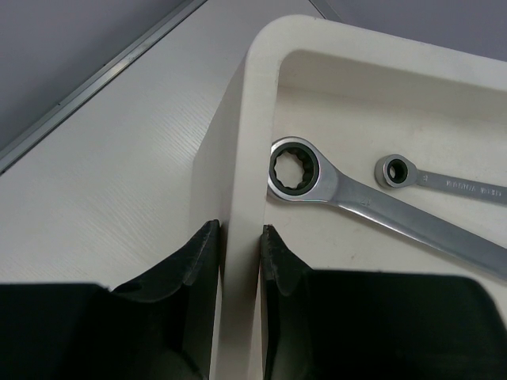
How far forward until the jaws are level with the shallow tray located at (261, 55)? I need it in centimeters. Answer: approx. 4 cm
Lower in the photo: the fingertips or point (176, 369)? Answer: point (176, 369)
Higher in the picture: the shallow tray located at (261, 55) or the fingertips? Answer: the shallow tray located at (261, 55)
